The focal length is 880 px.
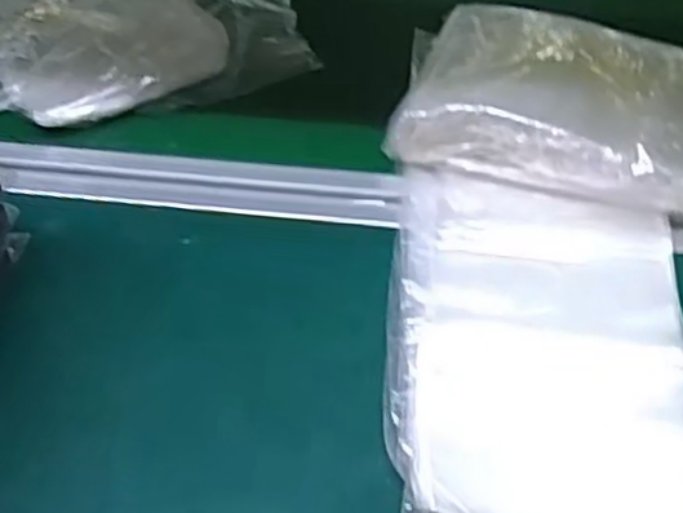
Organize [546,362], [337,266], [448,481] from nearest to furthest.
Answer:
[448,481], [546,362], [337,266]

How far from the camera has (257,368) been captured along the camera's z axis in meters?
0.415

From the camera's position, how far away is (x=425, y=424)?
38.1 centimetres

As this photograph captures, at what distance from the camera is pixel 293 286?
0.449 meters

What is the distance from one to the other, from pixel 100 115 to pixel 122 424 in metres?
0.197

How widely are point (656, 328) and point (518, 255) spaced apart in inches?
2.92

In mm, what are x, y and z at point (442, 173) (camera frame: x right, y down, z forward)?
(56, -46, 497)

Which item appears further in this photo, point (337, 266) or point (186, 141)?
point (186, 141)

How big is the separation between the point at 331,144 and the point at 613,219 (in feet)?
0.685

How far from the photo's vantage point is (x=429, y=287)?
0.437 m

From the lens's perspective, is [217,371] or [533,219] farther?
[533,219]

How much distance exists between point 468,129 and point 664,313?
13.5 centimetres

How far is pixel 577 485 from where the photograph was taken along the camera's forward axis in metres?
0.372

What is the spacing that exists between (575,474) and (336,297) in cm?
13.9

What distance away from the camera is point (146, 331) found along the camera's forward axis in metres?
0.428

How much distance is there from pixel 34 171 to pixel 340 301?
0.622 feet

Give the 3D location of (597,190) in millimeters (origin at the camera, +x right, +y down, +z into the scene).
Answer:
(132, -34, 464)

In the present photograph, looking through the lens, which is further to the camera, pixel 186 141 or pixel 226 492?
pixel 186 141

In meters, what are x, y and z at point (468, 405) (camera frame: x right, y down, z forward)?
(0.055, 0.065, 0.391)

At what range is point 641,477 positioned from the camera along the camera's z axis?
0.374 metres

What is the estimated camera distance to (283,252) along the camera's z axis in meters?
0.463

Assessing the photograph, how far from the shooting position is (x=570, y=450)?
1.253 feet

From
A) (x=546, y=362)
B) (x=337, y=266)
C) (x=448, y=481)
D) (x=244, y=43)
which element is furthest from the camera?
(x=244, y=43)
